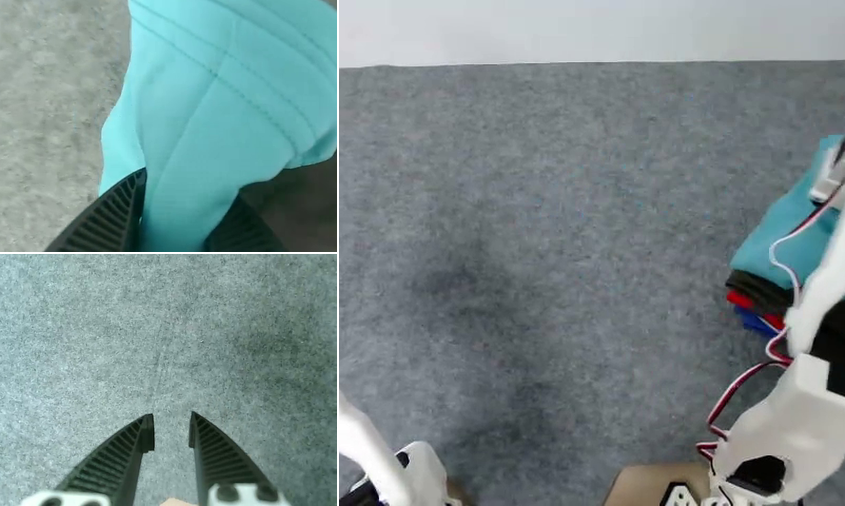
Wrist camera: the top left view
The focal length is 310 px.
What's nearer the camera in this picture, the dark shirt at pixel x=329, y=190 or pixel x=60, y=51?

The dark shirt at pixel x=329, y=190.

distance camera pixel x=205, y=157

10.1 centimetres.

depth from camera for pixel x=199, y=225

10.3 centimetres.

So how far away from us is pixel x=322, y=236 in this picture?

16.8 centimetres.

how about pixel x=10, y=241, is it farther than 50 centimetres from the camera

No.

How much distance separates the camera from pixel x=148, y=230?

11.2 centimetres.

